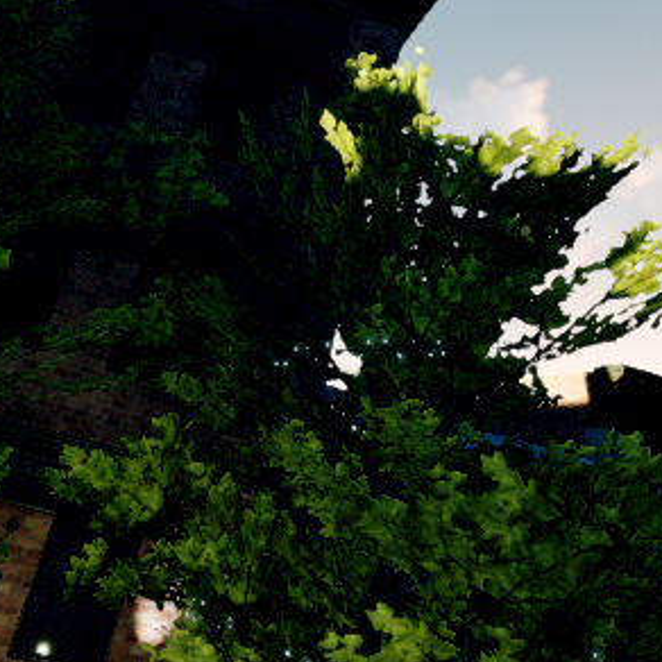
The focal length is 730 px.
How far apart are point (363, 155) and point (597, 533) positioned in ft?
9.04

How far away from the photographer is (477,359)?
17.4 ft

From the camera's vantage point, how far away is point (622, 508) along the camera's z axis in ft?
14.5

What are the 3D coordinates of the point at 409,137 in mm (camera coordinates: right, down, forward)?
(729, -1832, 6576)

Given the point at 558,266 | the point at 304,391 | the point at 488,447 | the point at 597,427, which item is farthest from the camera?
the point at 597,427

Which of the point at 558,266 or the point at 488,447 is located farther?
the point at 558,266

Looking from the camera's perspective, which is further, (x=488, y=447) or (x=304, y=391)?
(x=304, y=391)

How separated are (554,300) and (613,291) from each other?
421mm

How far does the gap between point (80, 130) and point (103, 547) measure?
4.97 meters

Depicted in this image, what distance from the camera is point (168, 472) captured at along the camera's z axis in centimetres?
535

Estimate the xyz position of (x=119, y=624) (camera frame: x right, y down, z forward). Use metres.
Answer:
(-2.33, 3.06, 8.71)

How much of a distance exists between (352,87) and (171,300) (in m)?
2.67

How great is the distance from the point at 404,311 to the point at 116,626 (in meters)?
5.45

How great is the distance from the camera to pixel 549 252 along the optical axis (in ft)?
21.2

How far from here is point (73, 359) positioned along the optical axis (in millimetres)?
8805

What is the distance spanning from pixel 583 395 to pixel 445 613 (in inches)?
337

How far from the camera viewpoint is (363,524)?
521cm

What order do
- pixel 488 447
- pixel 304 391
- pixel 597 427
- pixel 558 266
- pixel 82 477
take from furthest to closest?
pixel 597 427 → pixel 304 391 → pixel 558 266 → pixel 488 447 → pixel 82 477

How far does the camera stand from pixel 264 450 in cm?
654

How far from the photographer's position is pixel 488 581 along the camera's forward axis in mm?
4940

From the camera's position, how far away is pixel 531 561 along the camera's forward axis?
4.71 meters

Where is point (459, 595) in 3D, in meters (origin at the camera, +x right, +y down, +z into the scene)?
(0.80, 1.59, 5.09)

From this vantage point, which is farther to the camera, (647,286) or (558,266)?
(558,266)
